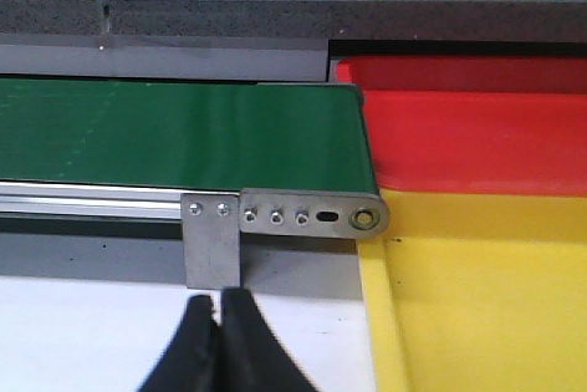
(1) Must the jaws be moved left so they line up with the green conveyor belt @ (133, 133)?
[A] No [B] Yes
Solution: B
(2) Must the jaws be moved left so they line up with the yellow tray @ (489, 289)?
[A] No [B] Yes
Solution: A
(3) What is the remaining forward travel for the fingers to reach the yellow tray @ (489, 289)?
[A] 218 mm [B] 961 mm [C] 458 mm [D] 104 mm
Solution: A
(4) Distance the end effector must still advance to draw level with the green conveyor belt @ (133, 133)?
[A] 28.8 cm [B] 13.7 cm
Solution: A
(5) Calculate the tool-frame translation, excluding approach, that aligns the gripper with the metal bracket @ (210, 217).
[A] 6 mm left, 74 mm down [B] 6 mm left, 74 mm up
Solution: A
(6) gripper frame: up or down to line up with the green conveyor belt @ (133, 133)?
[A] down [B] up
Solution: A
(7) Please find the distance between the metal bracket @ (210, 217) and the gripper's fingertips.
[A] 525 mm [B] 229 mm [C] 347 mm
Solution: B
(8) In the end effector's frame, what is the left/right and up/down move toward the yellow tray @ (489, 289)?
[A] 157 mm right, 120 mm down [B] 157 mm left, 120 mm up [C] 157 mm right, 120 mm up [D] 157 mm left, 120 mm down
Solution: A
